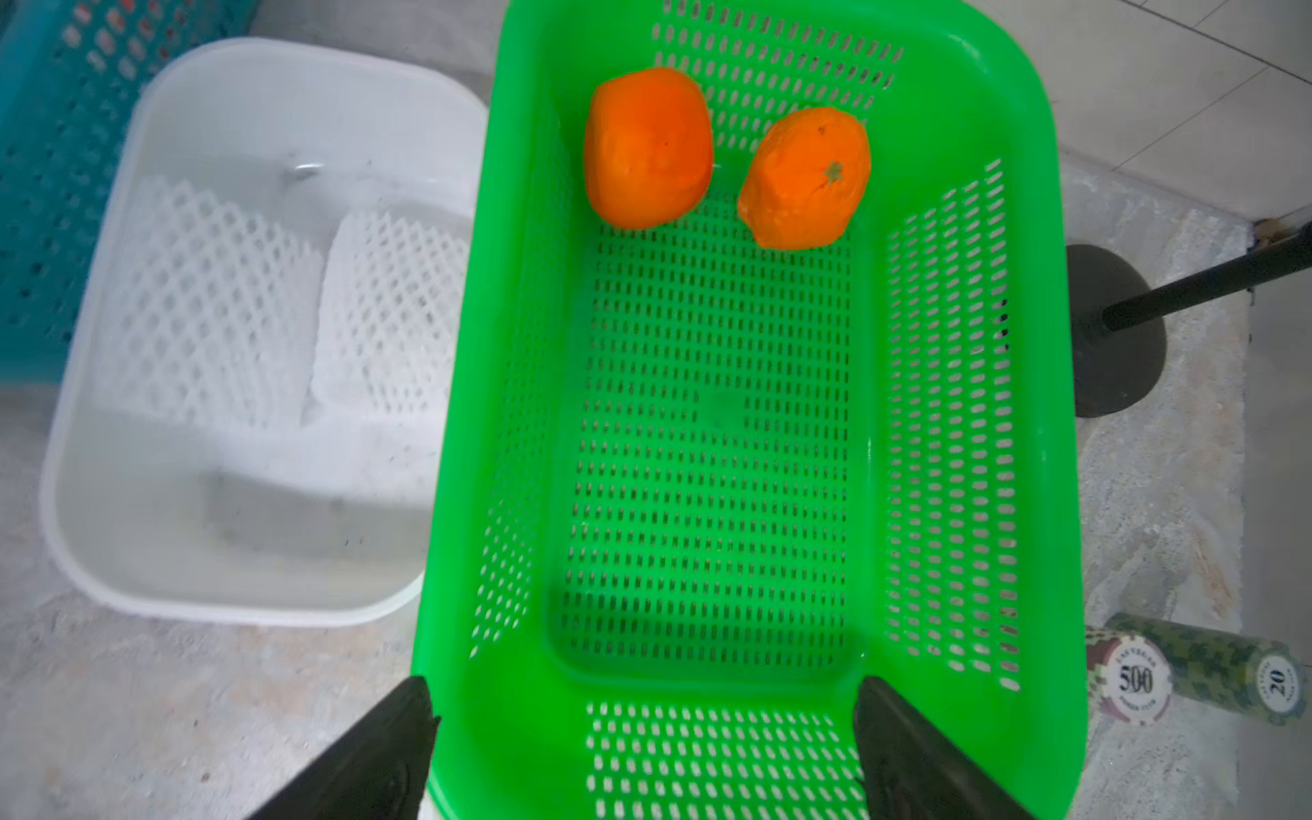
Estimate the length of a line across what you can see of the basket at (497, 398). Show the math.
True span ~ 26.8 cm
Edge pixels: (449, 410), (1073, 410)
Span in the image = 1073 - 449 = 624 px
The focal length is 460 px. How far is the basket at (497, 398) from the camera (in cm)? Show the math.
Depth = focal length * true span / span in the image = 460 * 26.8 / 624 = 19.8 cm
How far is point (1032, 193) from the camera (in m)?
0.223
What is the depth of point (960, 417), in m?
0.241
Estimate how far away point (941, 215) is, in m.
0.267
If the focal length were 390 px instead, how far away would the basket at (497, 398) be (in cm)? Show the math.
Depth = focal length * true span / span in the image = 390 * 26.8 / 624 = 16.8 cm
